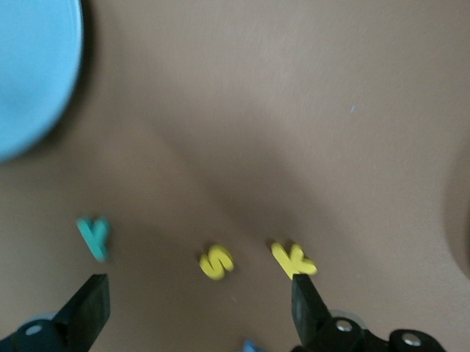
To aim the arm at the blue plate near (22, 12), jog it 13 cm left and 17 cm up.
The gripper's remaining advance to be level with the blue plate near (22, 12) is 7 cm.
